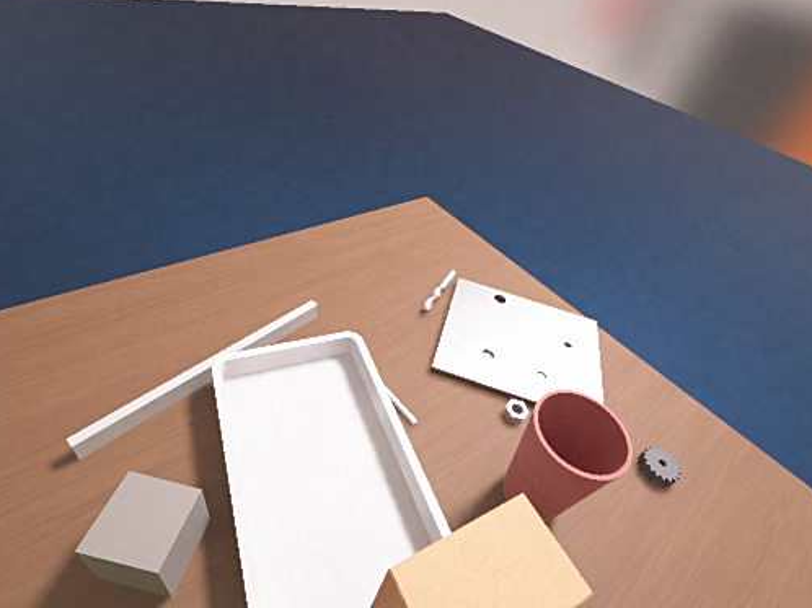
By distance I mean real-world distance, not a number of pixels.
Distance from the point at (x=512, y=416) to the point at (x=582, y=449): 78 mm
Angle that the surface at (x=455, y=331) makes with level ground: 0°
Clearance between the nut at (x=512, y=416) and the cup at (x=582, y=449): 39 mm
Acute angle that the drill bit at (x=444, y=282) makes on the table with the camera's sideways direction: 62°
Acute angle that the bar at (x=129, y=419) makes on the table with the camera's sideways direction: 50°
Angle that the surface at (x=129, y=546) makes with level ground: 0°
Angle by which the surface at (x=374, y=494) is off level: 0°
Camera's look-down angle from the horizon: 42°
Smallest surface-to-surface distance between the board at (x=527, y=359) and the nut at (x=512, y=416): 7 mm
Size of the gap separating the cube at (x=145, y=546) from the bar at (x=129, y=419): 61 mm
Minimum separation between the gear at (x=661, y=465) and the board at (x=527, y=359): 38 mm
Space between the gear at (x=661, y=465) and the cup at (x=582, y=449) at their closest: 89 mm
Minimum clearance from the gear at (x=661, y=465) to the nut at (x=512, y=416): 108 mm
